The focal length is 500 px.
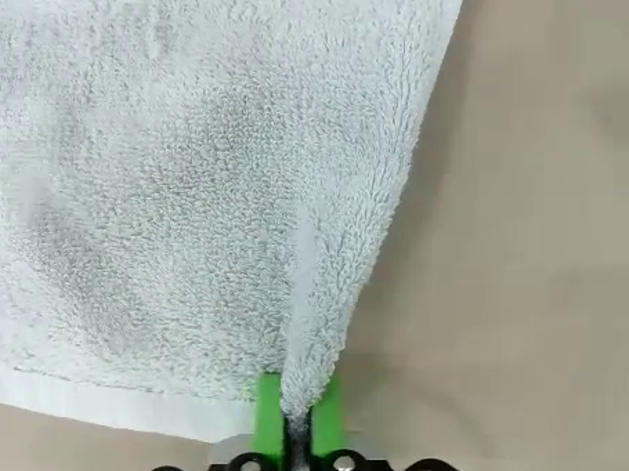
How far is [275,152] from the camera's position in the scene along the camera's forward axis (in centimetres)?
13.4

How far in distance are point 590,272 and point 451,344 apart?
5.1 centimetres

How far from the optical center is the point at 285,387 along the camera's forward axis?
13.0 cm

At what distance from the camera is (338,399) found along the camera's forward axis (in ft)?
0.414

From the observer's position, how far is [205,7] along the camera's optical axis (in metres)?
0.125

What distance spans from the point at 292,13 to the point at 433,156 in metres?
0.055

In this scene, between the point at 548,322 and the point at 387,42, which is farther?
the point at 548,322

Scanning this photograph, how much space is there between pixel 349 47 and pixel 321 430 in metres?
0.098

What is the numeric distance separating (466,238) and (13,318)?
14.9cm

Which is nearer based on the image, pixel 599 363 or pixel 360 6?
pixel 360 6

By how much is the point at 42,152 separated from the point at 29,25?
40mm

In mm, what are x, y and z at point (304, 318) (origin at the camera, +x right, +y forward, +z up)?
(-3, 138, -23)

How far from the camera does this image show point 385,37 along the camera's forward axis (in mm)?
126

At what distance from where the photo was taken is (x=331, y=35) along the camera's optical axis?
4.97 inches

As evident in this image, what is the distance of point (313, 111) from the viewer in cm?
13.1

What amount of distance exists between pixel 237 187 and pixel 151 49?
0.152 feet

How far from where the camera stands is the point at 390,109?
13.0cm

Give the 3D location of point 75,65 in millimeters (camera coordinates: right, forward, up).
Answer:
(-69, 129, 50)

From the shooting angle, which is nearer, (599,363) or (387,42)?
(387,42)

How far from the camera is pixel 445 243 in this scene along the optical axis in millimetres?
142

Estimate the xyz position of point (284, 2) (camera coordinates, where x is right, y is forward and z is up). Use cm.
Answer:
(-0.8, 12.4, 6.3)
